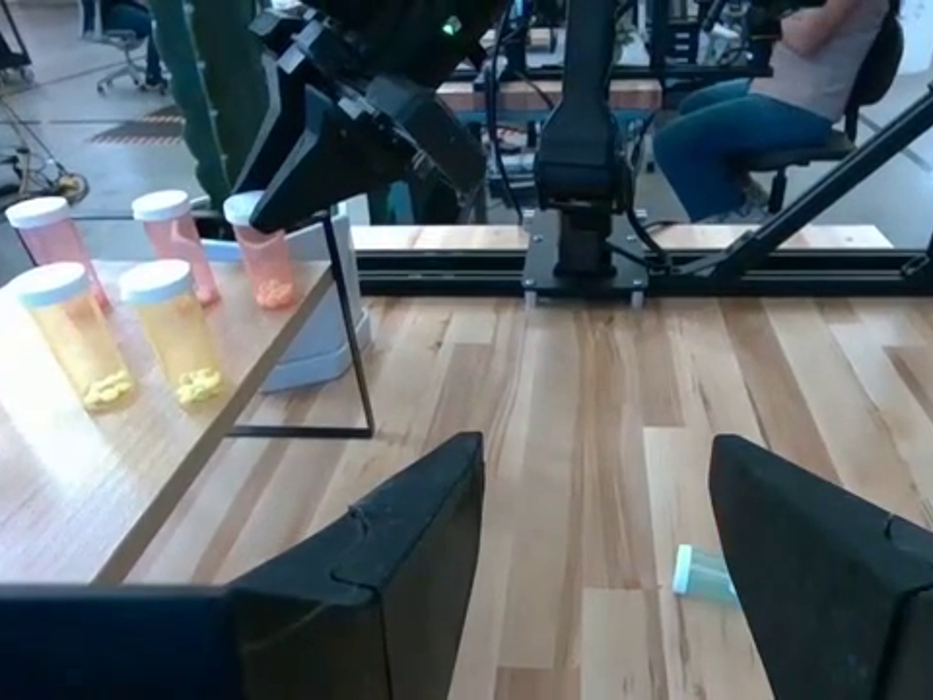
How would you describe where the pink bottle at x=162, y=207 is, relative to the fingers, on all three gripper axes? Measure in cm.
Left by 21.1 cm; up by 1.8 cm; forward by 22.9 cm.

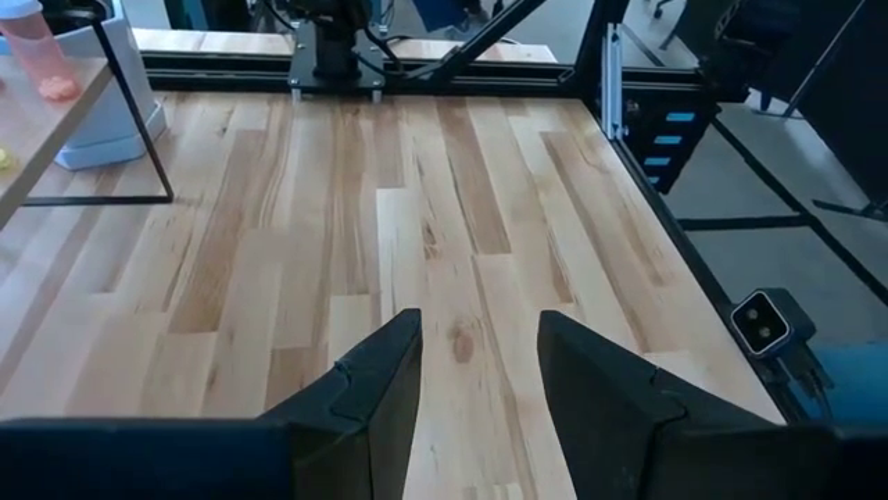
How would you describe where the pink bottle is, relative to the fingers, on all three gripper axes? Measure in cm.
Left by 27.4 cm; up by 8.5 cm; forward by 21.5 cm.

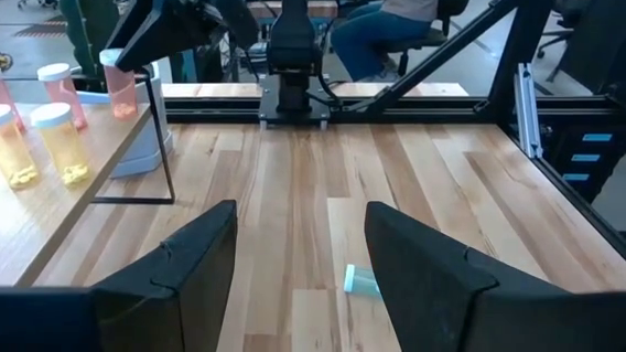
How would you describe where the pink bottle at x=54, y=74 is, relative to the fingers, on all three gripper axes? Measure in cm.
Left by 21.0 cm; up by 1.6 cm; forward by 22.7 cm.

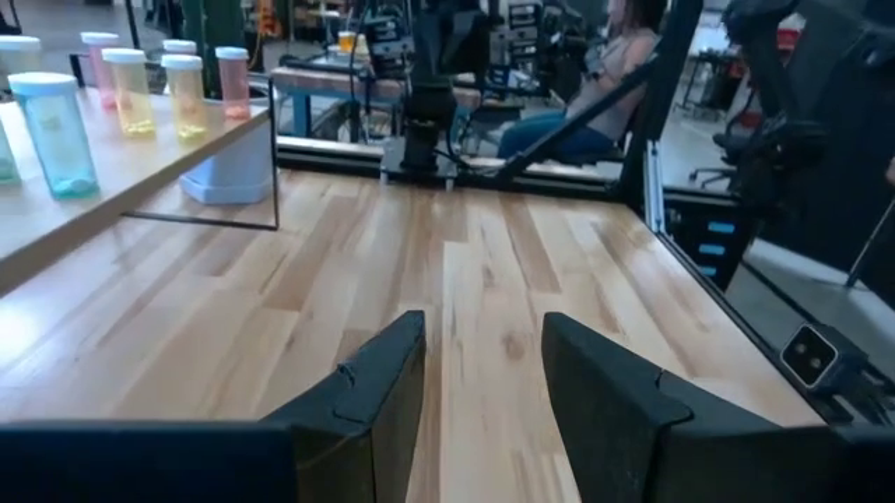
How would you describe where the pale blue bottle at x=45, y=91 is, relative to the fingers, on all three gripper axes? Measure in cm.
Left by 21.4 cm; up by 5.6 cm; forward by 14.3 cm.

